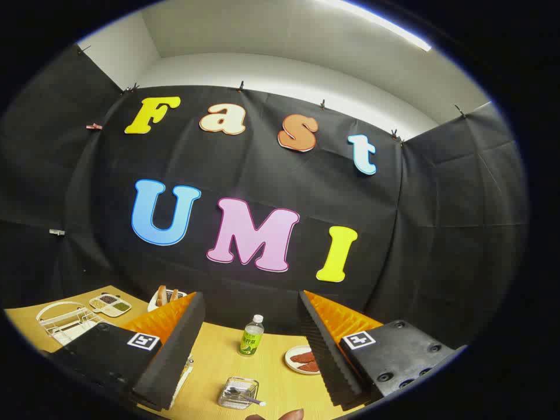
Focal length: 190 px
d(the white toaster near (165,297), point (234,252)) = 34 cm
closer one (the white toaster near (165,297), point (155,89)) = the white toaster near (165,297)
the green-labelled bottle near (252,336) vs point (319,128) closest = the green-labelled bottle near (252,336)
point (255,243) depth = 76 cm
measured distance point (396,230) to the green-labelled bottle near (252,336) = 93 cm
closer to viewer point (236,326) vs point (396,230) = point (236,326)
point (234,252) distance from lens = 74 cm
